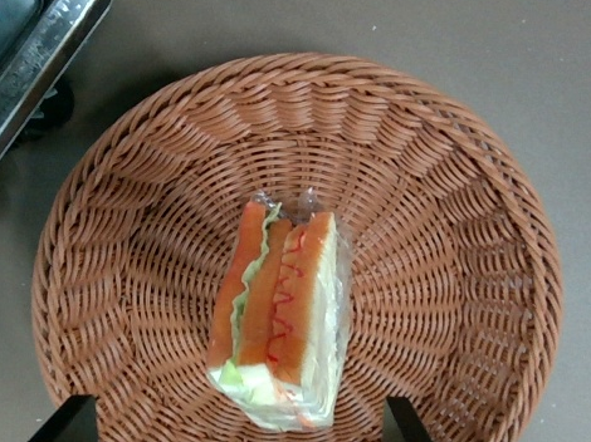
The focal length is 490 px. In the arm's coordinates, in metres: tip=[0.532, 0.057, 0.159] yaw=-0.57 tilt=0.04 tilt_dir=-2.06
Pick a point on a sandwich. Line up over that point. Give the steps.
Sandwich: at (279, 318)
Going straight down, the gripper lands at: (248, 367)
Gap right in the picture ≈ 0.013 m
Gap up in the picture ≈ 0.013 m
Picture right, in the arm's axes = (cos(yaw), sin(yaw)) = (cos(-0.57), sin(-0.57)) = (0.842, -0.540)
Picture up, in the arm's axes = (-sin(yaw), cos(yaw)) = (0.540, 0.842)
Move = gap right × picture right + gap up × picture up = 0.013 × (0.842, -0.540) + 0.013 × (0.540, 0.842) = (0.018, 0.004) m
Goal = tip + move = (0.532, 0.057) + (0.018, 0.004) = (0.550, 0.061) m
Distance to move = √(0.018² + 0.004²) = 0.018 m
Lined up before moving (within 0.02 m)? 0.018 < 0.02, so yes
